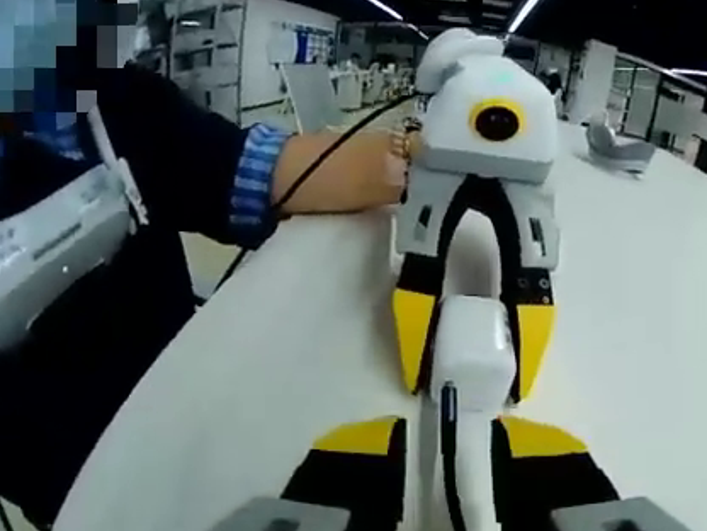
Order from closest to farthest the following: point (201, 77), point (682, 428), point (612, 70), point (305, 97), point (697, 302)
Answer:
point (682, 428) → point (697, 302) → point (305, 97) → point (201, 77) → point (612, 70)

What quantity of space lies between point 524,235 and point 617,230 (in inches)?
10.71

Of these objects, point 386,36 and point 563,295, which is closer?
point 563,295

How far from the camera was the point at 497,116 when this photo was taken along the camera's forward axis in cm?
15.8

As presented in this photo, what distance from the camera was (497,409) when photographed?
0.148 m

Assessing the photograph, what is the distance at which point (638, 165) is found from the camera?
54.5 centimetres

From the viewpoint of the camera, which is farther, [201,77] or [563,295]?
[201,77]

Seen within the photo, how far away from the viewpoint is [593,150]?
0.631 metres

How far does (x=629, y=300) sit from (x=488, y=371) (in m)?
0.181

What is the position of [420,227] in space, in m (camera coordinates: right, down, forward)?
(0.036, -0.021, 0.191)

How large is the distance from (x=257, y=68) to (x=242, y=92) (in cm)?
46.4

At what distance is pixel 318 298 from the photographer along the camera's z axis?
237 mm

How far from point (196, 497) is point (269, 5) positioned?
5.991 meters

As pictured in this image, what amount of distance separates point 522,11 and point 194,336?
6.414m

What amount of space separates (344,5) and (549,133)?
22.130 feet

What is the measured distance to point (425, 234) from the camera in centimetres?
18.7

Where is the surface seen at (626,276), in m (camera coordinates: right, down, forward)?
(0.239, 0.011, 0.251)

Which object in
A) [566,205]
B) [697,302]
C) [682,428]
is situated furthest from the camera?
[566,205]

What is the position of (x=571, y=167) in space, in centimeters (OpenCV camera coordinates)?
(42.0, -19.8, 59.2)

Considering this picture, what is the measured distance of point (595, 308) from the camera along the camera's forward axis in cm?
21.6

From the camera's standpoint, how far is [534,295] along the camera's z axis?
160 mm

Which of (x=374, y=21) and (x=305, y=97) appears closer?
(x=305, y=97)

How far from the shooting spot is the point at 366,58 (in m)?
5.661
